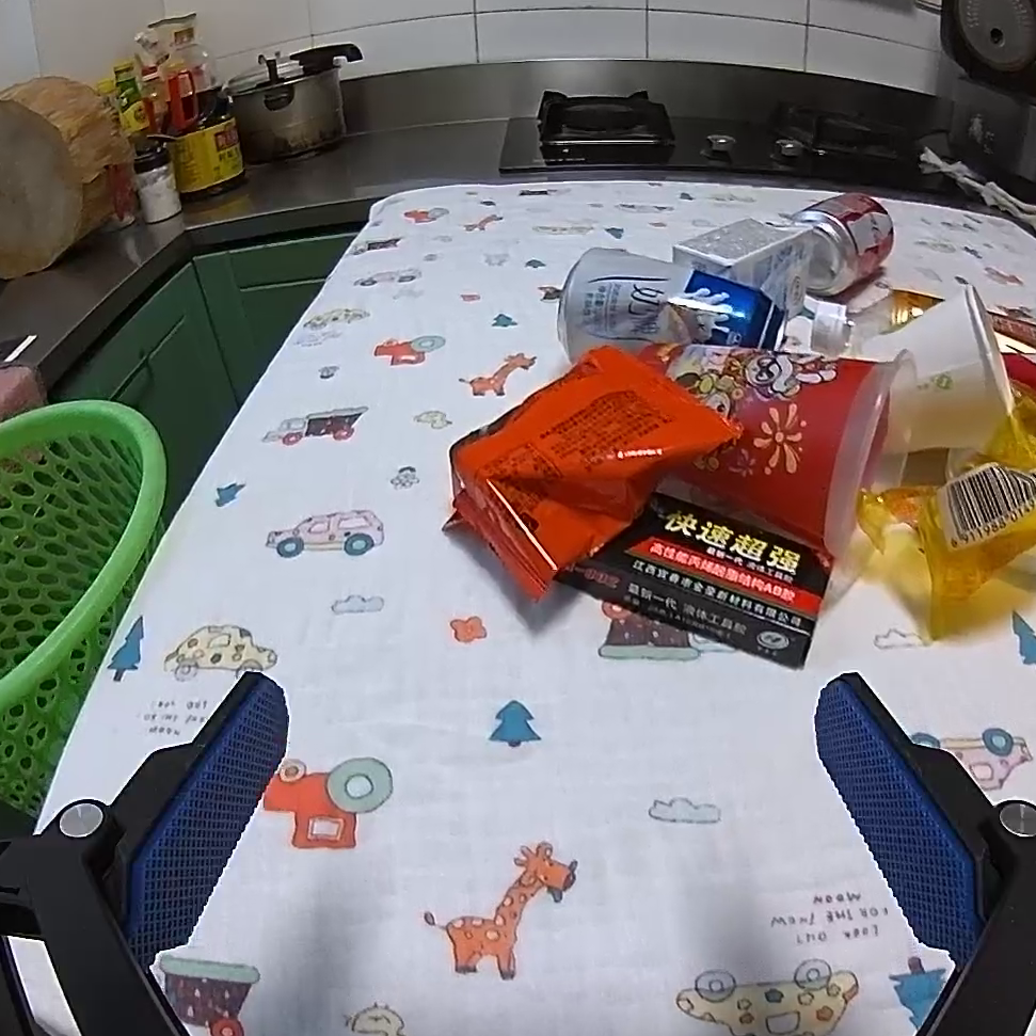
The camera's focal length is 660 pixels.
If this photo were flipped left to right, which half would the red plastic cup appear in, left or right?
Left

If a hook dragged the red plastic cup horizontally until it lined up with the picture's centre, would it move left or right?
Left

